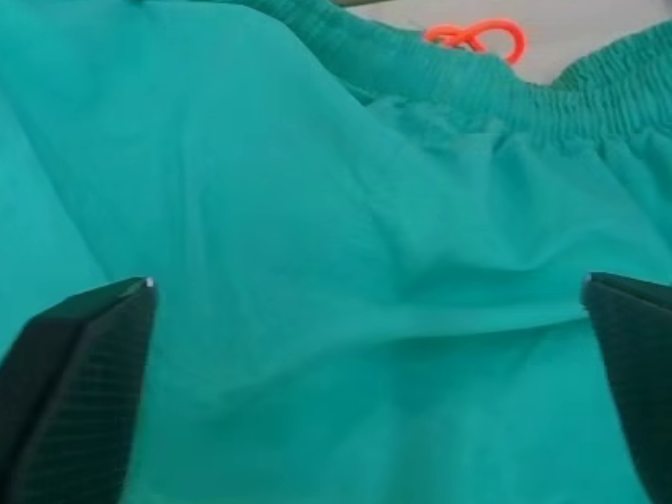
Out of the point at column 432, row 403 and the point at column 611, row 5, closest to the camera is the point at column 432, row 403.
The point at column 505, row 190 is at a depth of 209 millimetres.
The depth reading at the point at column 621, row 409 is 97 millimetres.
